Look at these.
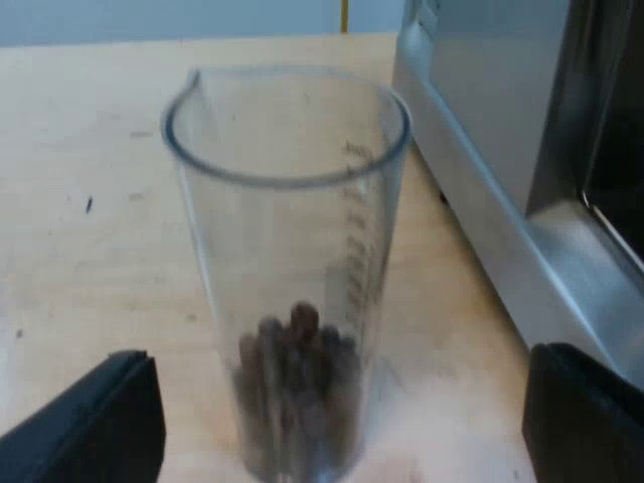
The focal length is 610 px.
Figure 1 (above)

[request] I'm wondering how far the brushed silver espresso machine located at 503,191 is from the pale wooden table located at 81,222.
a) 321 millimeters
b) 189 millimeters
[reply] b) 189 millimeters
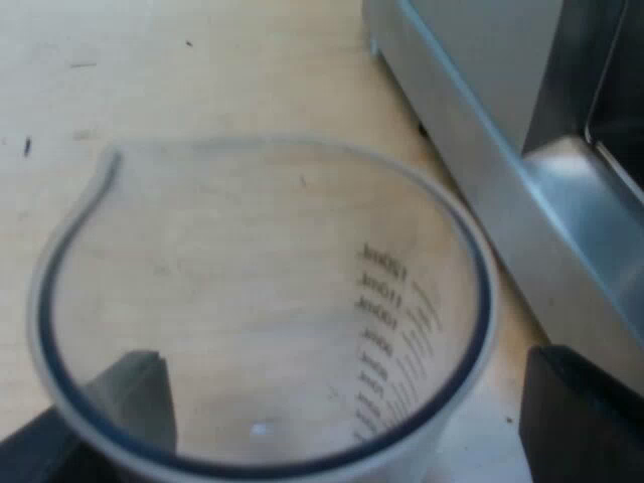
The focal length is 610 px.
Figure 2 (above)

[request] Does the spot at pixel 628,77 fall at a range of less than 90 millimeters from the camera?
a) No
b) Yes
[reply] a) No
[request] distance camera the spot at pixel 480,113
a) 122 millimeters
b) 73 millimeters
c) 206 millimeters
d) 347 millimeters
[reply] c) 206 millimeters
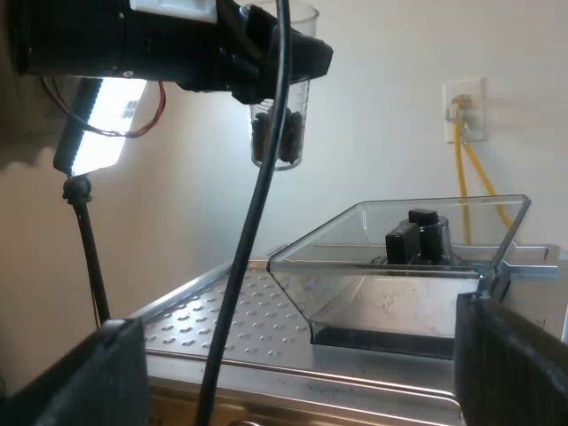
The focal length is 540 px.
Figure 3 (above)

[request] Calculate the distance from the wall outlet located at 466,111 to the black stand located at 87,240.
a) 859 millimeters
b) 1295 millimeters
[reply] a) 859 millimeters
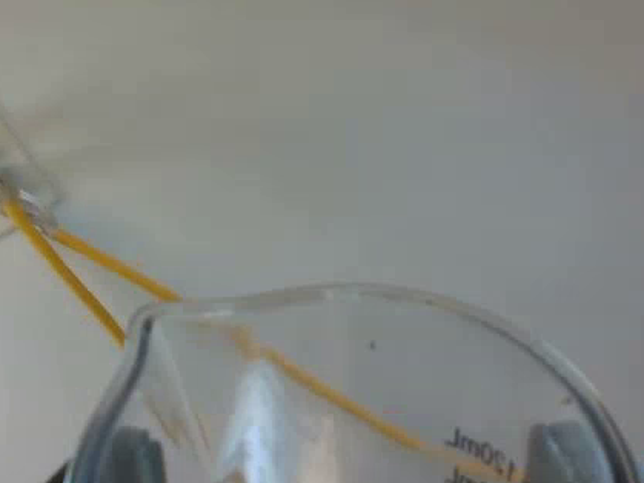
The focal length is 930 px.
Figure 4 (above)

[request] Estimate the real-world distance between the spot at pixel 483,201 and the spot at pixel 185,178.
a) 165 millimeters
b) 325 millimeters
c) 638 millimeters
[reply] b) 325 millimeters
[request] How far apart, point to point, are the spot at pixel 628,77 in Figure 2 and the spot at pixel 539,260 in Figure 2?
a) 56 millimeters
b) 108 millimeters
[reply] a) 56 millimeters
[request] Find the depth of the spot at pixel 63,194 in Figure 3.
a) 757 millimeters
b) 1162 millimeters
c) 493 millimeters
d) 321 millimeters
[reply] b) 1162 millimeters
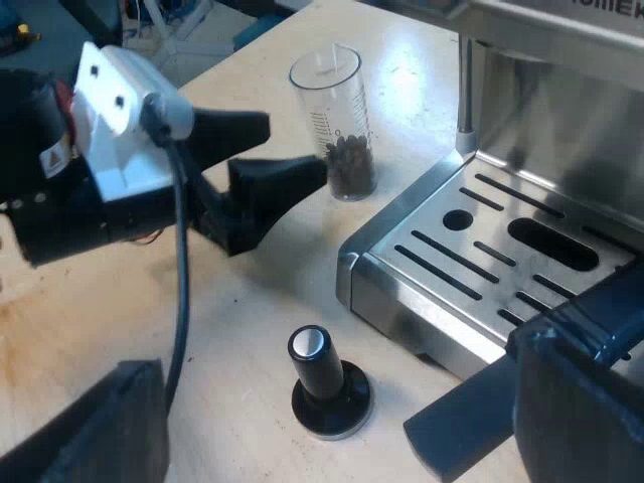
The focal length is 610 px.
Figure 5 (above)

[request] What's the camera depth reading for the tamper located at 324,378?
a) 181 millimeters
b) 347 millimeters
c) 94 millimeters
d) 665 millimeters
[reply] b) 347 millimeters
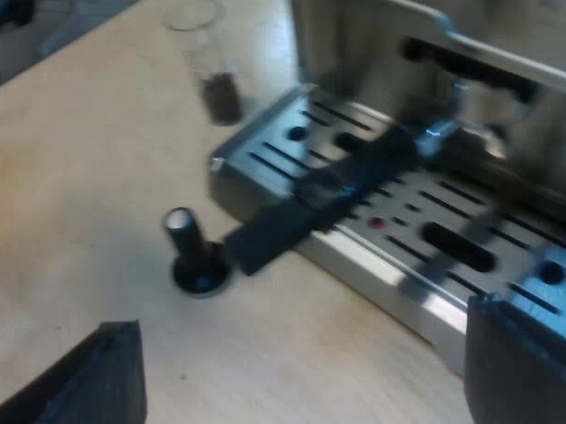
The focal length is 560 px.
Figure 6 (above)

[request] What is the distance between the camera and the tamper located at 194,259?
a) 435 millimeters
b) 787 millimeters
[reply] a) 435 millimeters
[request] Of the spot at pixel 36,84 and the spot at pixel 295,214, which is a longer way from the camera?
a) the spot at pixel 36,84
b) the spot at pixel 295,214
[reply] a) the spot at pixel 36,84
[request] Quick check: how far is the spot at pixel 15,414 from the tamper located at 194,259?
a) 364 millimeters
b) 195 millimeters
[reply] a) 364 millimeters
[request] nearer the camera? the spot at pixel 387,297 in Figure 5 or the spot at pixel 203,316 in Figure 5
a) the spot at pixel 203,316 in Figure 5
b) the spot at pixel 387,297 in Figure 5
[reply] b) the spot at pixel 387,297 in Figure 5
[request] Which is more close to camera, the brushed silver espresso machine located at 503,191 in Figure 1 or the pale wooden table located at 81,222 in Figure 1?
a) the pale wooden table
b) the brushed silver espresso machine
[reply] b) the brushed silver espresso machine
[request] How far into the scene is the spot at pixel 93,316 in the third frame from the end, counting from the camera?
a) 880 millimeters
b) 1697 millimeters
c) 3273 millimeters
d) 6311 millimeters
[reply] a) 880 millimeters
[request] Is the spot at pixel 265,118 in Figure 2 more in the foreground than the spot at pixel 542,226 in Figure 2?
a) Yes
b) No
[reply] b) No
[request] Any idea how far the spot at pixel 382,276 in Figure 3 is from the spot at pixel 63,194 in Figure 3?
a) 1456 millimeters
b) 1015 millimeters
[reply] b) 1015 millimeters
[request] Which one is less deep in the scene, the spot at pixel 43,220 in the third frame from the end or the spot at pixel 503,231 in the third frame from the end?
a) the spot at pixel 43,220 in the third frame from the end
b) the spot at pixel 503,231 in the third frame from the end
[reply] a) the spot at pixel 43,220 in the third frame from the end
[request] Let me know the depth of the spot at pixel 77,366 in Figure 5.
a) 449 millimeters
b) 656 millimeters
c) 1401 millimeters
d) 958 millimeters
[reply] a) 449 millimeters
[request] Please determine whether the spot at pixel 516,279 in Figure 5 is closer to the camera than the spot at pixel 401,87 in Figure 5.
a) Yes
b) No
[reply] a) Yes
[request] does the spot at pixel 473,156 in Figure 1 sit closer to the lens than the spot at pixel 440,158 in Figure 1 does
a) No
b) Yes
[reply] b) Yes
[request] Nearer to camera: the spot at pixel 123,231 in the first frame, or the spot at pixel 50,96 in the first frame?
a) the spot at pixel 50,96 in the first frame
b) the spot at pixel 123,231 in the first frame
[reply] b) the spot at pixel 123,231 in the first frame
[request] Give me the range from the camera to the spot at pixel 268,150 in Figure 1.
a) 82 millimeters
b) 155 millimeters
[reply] b) 155 millimeters
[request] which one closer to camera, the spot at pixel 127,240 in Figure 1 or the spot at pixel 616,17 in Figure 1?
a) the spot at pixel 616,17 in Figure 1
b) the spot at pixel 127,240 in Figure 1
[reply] a) the spot at pixel 616,17 in Figure 1
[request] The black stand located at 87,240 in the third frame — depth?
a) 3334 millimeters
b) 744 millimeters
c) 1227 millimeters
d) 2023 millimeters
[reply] c) 1227 millimeters
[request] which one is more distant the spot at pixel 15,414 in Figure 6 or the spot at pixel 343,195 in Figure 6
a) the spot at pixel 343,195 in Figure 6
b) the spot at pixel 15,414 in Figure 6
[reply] a) the spot at pixel 343,195 in Figure 6
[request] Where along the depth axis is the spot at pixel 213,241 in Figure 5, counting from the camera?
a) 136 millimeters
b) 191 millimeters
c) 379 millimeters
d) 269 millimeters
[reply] c) 379 millimeters
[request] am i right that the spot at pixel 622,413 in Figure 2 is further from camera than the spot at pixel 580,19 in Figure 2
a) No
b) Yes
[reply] a) No
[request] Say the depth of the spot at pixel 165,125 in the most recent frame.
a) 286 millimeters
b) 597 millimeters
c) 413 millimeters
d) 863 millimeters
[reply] b) 597 millimeters
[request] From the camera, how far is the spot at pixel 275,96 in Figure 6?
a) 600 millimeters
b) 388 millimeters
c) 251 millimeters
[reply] a) 600 millimeters
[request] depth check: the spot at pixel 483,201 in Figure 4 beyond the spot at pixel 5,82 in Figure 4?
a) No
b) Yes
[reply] b) Yes
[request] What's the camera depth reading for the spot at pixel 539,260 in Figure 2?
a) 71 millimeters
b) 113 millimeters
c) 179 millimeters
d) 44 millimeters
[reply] c) 179 millimeters
